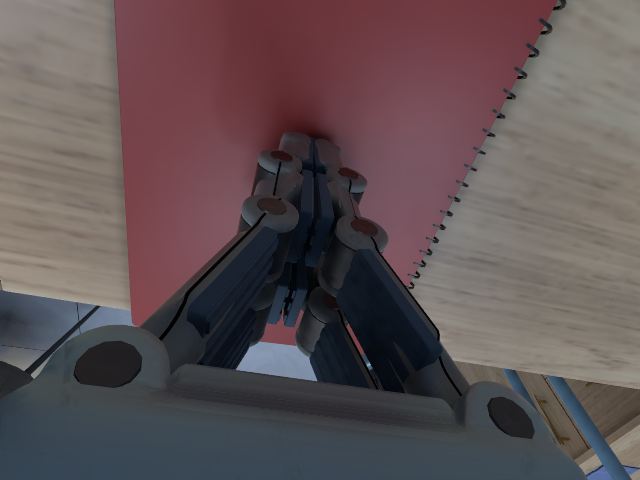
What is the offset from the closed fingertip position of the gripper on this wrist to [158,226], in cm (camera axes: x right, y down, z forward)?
(-6.8, 0.8, 2.4)

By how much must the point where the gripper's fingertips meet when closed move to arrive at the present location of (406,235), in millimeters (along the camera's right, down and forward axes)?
(53, 12, 35)

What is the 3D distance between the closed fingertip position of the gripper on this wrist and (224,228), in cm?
4.7

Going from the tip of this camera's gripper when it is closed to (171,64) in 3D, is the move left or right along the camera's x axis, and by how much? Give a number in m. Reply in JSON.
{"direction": "left", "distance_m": 0.046}

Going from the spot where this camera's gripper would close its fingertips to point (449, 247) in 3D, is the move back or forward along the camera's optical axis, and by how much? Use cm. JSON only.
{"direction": "forward", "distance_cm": 5.6}

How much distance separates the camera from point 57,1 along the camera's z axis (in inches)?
5.10

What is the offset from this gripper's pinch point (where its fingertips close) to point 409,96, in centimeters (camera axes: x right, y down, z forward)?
(4.5, -4.3, -0.4)

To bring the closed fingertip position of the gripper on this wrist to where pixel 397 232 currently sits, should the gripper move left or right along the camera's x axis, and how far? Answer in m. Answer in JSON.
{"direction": "right", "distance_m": 0.048}

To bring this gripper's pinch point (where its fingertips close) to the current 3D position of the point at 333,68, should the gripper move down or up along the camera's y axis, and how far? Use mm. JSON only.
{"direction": "up", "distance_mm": 51}

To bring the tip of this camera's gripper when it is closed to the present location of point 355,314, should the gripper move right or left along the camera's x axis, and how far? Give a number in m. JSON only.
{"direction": "right", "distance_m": 0.018}

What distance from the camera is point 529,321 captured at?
0.802 feet

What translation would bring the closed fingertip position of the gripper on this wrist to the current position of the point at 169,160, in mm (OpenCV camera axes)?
(-55, -20, 5)

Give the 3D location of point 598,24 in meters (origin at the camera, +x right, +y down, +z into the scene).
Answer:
(0.111, -0.086, 0.143)

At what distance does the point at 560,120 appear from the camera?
165 mm

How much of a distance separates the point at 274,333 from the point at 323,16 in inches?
6.58

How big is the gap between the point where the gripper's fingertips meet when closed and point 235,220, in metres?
0.040

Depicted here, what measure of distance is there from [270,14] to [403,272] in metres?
0.136

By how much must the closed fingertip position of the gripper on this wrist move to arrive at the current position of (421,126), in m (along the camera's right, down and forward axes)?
(0.052, -0.034, 0.003)

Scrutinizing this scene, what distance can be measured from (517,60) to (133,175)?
163 mm

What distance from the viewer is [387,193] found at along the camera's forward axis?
168 mm
